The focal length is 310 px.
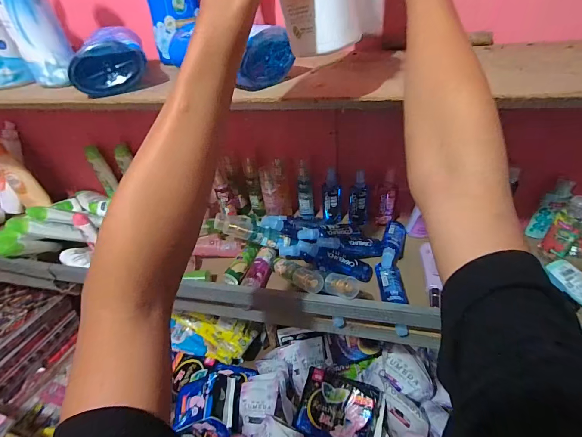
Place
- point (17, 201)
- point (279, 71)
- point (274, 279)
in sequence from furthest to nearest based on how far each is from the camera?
point (17, 201) → point (274, 279) → point (279, 71)

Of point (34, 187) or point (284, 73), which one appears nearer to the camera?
point (284, 73)

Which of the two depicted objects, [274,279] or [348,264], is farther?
[274,279]

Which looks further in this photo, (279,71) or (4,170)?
(4,170)

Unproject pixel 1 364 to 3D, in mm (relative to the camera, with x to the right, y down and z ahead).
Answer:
(-703, 357, 773)

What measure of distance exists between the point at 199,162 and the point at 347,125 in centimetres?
44.8

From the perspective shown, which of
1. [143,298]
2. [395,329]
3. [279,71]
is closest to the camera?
[143,298]

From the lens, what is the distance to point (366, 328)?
0.532 metres

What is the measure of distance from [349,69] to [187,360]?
857mm

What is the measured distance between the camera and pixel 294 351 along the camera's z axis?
836 millimetres

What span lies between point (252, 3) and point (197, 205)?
155 millimetres

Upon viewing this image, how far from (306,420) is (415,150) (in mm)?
698

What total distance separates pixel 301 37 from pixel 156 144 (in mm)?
171

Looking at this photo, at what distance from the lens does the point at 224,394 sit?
733 millimetres

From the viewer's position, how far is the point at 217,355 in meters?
0.889

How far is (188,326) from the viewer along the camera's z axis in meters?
0.887

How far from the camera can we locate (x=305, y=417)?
732 mm

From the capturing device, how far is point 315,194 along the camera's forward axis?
0.733 metres

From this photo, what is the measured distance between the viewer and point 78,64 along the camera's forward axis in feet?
1.379

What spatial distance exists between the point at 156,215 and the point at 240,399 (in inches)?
26.73

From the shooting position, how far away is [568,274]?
543 millimetres

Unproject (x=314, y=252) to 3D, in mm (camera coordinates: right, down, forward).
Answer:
(46, 65, 602)

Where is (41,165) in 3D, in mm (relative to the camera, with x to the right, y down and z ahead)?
(-673, -141, 877)
